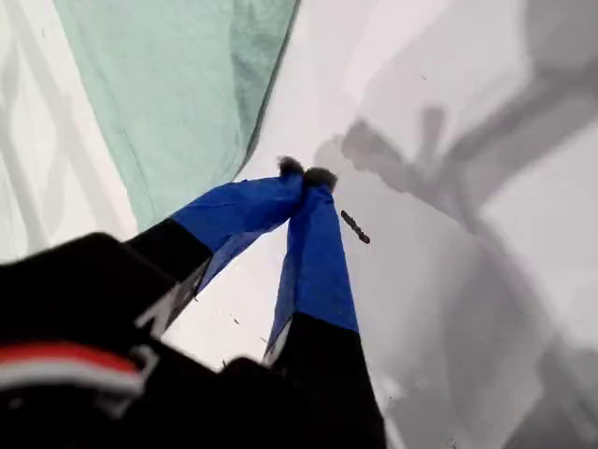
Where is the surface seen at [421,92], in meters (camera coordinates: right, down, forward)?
(0.038, -0.041, 0.141)

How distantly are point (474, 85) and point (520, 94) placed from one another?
0.013m

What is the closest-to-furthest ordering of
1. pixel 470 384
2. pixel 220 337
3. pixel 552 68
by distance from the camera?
pixel 552 68 → pixel 470 384 → pixel 220 337

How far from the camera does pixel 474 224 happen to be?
0.144 meters

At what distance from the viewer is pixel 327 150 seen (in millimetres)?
172

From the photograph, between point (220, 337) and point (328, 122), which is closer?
point (328, 122)

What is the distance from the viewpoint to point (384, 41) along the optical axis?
144 millimetres

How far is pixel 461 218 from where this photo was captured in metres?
0.146

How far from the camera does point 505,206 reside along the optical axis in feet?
0.447

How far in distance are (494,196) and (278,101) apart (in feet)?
0.295

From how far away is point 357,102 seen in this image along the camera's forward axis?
15.7 centimetres

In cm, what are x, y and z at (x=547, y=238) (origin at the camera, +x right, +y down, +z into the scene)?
(7.1, 0.4, 13.2)

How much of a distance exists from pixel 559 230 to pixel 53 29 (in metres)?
0.329

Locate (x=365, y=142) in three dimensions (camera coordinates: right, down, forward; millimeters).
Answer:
(24, -29, 160)

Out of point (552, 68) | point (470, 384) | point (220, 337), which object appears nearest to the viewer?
point (552, 68)

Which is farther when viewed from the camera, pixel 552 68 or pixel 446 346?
pixel 446 346

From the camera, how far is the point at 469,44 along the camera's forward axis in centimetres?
12.7

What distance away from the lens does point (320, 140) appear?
0.173m

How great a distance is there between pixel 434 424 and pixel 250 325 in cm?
9.9

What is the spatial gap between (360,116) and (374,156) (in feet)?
0.048

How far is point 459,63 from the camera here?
0.131 m

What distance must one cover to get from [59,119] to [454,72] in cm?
30.4
